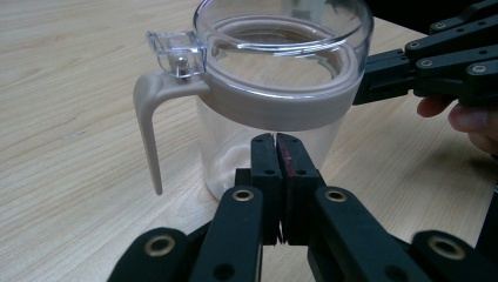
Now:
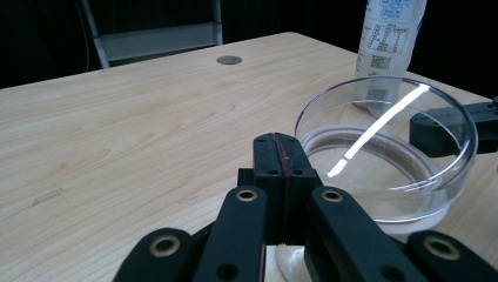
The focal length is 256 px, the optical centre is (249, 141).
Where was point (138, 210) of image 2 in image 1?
[4, 150]
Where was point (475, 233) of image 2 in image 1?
[379, 147]
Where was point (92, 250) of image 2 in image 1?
out of view
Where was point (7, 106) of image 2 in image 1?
out of view
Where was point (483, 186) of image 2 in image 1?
[395, 106]
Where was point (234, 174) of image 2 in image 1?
[135, 106]
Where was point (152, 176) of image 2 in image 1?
[31, 113]
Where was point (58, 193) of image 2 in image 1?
out of view
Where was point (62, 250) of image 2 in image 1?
out of view
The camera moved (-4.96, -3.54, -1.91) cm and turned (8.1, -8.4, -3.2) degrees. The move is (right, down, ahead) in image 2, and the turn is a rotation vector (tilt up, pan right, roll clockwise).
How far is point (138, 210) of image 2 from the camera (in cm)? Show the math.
Same point in image 1: (4, 150)
Lens distortion: small
Corrected for the turn = (4, 150) rotated by (-8.1, 8.4, 3.2) degrees = (64, 172)
Parallax in x = 64 − 138 = -74 px
Pixels from centre = 64 − 249 = -185 px
Depth = (focal length × move right − pixels from centre × move ahead) / parallax = (256 × (-4.96) − (-185) × (-1.91)) / (-74) = (-1269.76 − 353.35) / (-74) = -1623.11 / (-74) = 21.9 cm
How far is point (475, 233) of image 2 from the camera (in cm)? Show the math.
Same point in image 1: (379, 147)
Lens distortion: small
Corrected for the turn = (379, 147) rotated by (-8.1, 8.4, 3.2) degrees = (431, 195)
Parallax in x = 431 − 475 = -44 px
Pixels from centre = 431 − 249 = 182 px
Depth = (focal length × move right − pixels from centre × move ahead) / parallax = (256 × (-4.96) − 182 × (-1.91)) / (-44) = (-1269.76 − (-347.62)) / (-44) = -922.14 / (-44) = 21.0 cm
